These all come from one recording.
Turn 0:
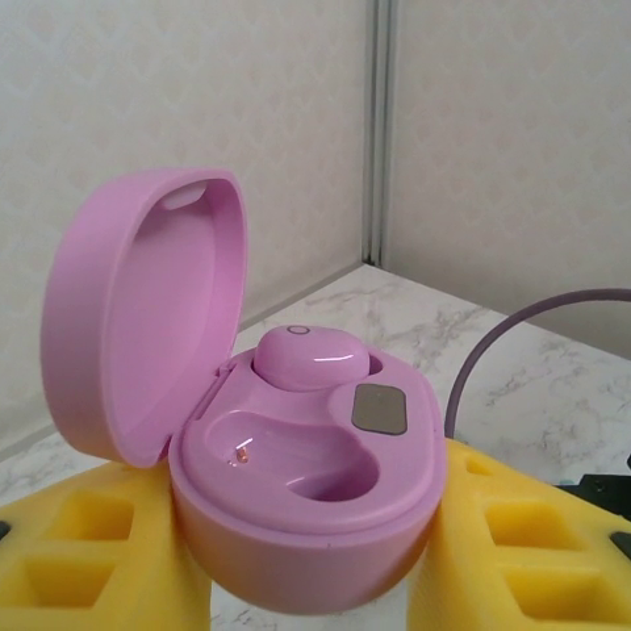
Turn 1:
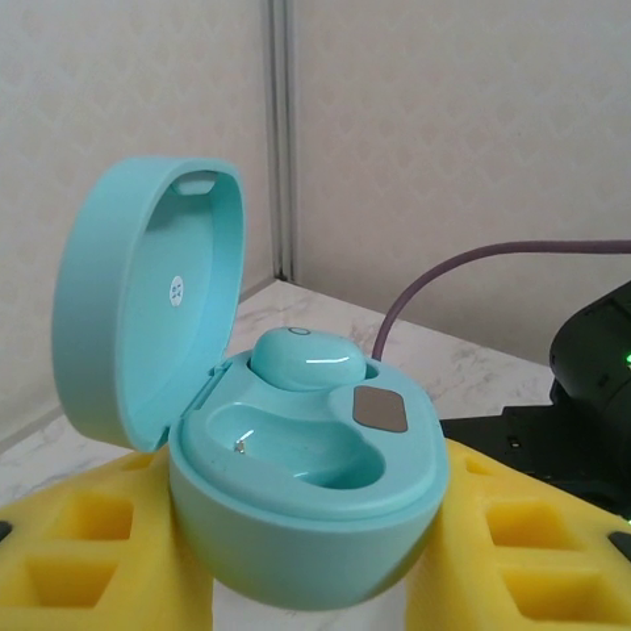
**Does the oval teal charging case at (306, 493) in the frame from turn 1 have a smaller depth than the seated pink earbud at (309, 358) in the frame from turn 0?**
Yes.

